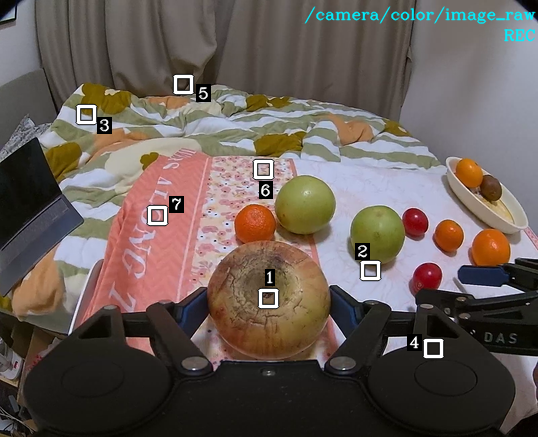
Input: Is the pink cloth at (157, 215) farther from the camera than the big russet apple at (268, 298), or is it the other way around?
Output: the pink cloth
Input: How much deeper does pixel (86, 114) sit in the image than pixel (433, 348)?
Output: about 0.644 m
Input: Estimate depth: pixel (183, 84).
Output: about 1.097 m
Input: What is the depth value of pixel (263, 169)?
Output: about 0.311 m
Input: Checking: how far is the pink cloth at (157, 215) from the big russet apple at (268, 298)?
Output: about 0.164 m
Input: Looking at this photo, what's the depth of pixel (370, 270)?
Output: about 0.213 m
